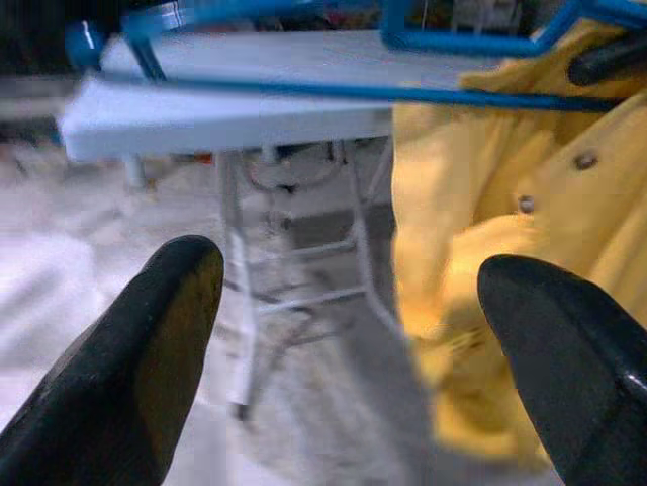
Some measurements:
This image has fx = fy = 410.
The point at <539, 423> has a depth from the camera of 7.8 centimeters.
The camera sees the point at <139, 341> at a depth of 6.1 centimeters.
Of the point at <339, 350> and the point at <396, 418>, the camera is closer to the point at <396, 418>.
Between the point at <536, 159> and the point at <146, 130>, the greater distance from the camera belongs to the point at <146, 130>.
The camera is separated from the point at <310, 442> by 87.1 centimeters.
A string stretched from the point at <536, 159> to the point at <539, 423> would measure 23.8 centimeters.
